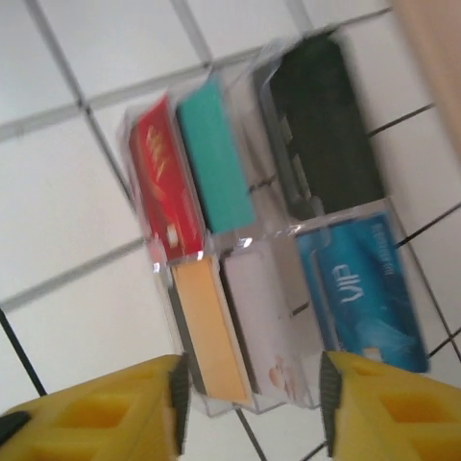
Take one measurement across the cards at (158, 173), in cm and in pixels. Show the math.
Physical size ≈ 9.1 cm
Edges: (142, 114), (180, 255)
Size in the image = √((180 − 142)² + (255 − 114)²) = 146 px
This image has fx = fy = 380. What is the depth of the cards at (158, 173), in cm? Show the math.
Depth = focal length × physical size / size in the image = 380 × 9.1 / 146 = 23.7 cm
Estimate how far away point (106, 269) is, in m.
0.248
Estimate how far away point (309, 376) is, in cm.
20.7
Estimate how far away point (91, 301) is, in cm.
24.3
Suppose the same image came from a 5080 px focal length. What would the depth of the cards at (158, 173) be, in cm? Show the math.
Depth = focal length × physical size / size in the image = 5080 × 9.1 / 146 = 316.6 cm
